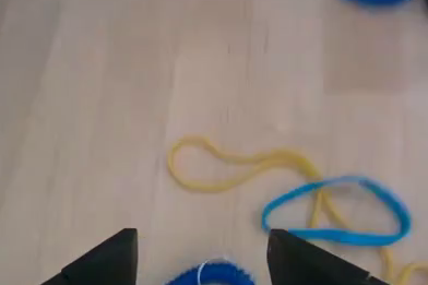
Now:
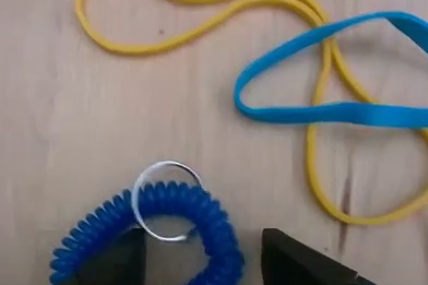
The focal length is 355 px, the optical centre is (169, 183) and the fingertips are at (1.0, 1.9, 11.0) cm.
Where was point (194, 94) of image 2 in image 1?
[235, 216]
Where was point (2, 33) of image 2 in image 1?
[122, 171]
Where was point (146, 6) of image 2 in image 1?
[209, 161]
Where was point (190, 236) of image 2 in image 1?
out of view
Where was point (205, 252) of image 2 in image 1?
out of view
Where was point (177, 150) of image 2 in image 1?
[225, 248]
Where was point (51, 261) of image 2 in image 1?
out of view
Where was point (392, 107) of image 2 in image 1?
[361, 233]
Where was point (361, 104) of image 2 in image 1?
[343, 230]
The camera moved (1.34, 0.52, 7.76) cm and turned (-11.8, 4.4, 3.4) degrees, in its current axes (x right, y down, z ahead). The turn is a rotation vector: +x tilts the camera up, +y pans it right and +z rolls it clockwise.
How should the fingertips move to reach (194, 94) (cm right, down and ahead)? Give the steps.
Same point in image 1: (235, 216)
Lens distortion: small
Without the rotation = (235, 216) rotated by (11.8, -4.4, -3.4) degrees = (207, 140)
Parallax in y = 140 - 94 = 46 px
Pixels from centre = 140 - 183 = -43 px
Depth = (focal length × move down - pixels from centre × move ahead) / parallax = (355 × 0.52 - (-43) × 7.76) / 46 = (184.6 - (-333.68)) / 46 = 518.28 / 46 = 11.3 cm
Right of the camera = (x - centre x) × depth / focal length = (194 - 169) × 11.3 / 355 = 0.8 cm
Down from the camera = (y - centre y) × depth / focal length = (94 - 183) × 11.3 / 355 = -2.8 cm
Offset = (right, down, depth) - fingertips = (0.8, -2.8, 11.3) - (1.0, 1.9, 11.0) = (-0.2, -4.7, 0.3) cm
Would closing now pinch that exact spot? no
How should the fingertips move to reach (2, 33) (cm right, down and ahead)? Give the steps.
Same point in image 1: (122, 171)
Lens distortion: small
Without the rotation = (122, 171) rotated by (11.8, -4.4, -3.4) degrees = (89, 99)
Parallax in x = 89 - 2 = 87 px
Pixels from centre = 89 - 169 = -80 px
Depth = (focal length × move right - pixels from centre × move ahead) / parallax = (355 × 1.34 - (-80) × 7.76) / 87 = (475.7 - (-620.8)) / 87 = 1096.5 / 87 = 12.6 cm
Right of the camera = (x - centre x) × depth / focal length = (2 - 169) × 12.6 / 355 = -5.9 cm
Down from the camera = (y - centre y) × depth / focal length = (33 - 183) × 12.6 / 355 = -5.3 cm
Offset = (right, down, depth) - fingertips = (-5.9, -5.3, 12.6) - (1.0, 1.9, 11.0) = (-6.9, -7.2, 1.6) cm
Would closing now pinch that exact spot? no
